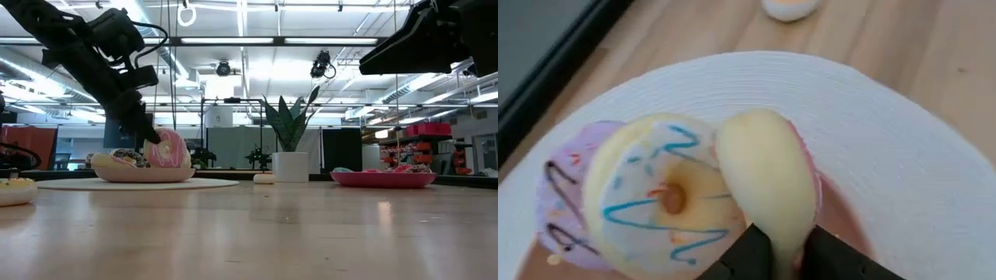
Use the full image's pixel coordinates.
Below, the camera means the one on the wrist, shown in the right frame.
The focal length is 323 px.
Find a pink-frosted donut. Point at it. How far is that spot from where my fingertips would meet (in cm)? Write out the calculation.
Where the fingertips would meet: pixel (786, 238), depth ≈ 11.0 cm
Pink-frosted donut: pixel (770, 189), depth ≈ 9.0 cm
Ahead = object depth - fingertip depth = 9.0 - 11.0 = -2.0 cm
Right of the fingertips ≈ -0.6 cm
Down from the fingertips ≈ -1.7 cm
Straight-line distance = sqrt(ahead^2 + right^2 + down^2) = sqrt((-2.0)^2 + (-0.6)^2 + (-1.7)^2) = 2.7 cm
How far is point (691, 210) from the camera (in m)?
0.144
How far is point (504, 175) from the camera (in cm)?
25.1
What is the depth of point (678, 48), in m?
0.279
